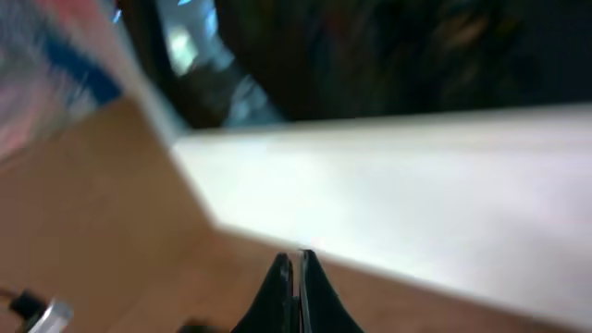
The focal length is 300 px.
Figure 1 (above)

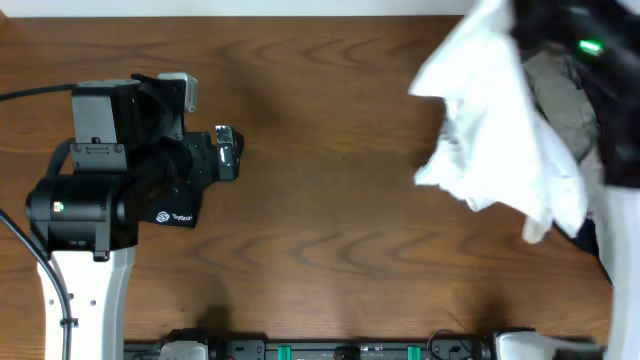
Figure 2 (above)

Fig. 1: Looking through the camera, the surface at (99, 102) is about 859 mm away.
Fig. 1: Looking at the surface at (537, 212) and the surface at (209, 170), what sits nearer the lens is the surface at (537, 212).
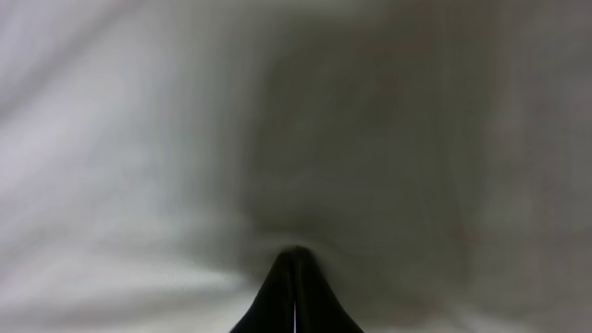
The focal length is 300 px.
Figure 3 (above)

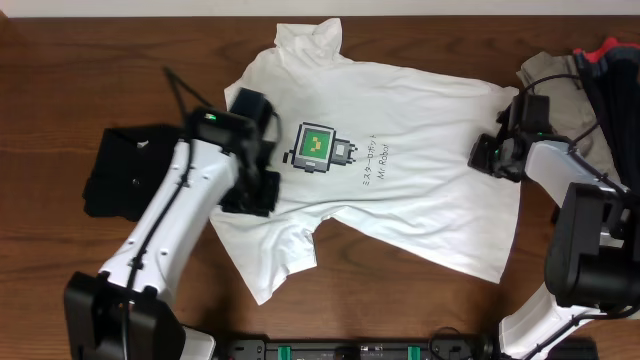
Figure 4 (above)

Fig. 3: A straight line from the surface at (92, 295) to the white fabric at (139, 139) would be 67 mm long.
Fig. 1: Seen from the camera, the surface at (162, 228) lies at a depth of 1004 mm.
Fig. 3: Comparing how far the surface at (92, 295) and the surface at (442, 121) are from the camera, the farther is the surface at (92, 295).
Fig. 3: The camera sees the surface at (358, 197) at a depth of 99 mm.
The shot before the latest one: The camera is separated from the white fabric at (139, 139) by 105 mm.
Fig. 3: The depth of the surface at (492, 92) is 89 mm.
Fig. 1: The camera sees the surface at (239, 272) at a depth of 895 mm.
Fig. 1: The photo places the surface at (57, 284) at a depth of 805 mm.
